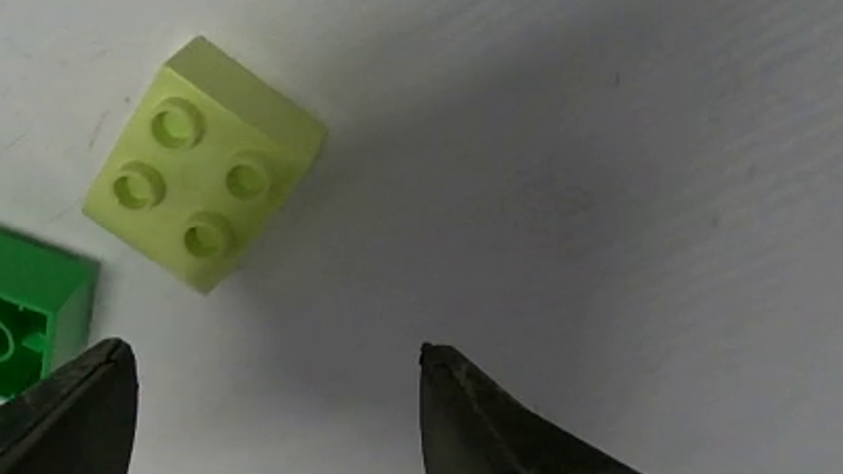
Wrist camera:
Trading the positions of the yellow-green lego @ (x=216, y=150) and the dark green lego @ (x=9, y=298), which of them, the dark green lego @ (x=9, y=298) or the yellow-green lego @ (x=216, y=150), moves to the right?
Answer:
the dark green lego
To reach the dark green lego @ (x=9, y=298) from the image centre, should the gripper move towards or away from the image's left edge?
Answer:
towards
